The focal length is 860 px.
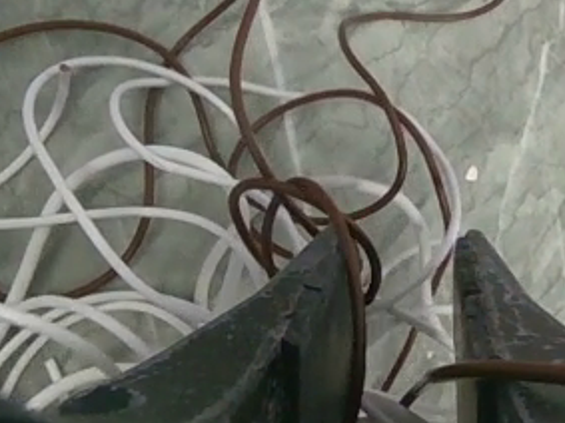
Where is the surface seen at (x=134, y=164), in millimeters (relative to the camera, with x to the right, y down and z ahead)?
(-30, -10, 190)

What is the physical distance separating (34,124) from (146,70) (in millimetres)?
25

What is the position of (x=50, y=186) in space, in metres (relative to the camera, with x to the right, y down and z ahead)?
(-0.045, -0.005, 0.183)

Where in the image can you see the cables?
(274,194)

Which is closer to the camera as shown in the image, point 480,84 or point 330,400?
point 330,400

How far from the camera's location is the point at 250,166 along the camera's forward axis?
199mm

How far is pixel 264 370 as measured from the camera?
8.8 centimetres

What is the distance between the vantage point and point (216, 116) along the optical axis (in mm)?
197

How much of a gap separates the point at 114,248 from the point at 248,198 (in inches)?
1.17

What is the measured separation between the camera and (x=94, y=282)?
0.609ft

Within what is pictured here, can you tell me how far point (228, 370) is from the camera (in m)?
0.089

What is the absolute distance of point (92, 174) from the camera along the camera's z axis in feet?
0.612

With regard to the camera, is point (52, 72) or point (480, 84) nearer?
point (52, 72)

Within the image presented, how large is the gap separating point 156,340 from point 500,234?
9.5 centimetres

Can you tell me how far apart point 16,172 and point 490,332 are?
11.6cm

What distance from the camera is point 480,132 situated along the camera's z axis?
0.742ft

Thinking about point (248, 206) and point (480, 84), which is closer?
point (248, 206)

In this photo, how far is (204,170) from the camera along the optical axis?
195 millimetres
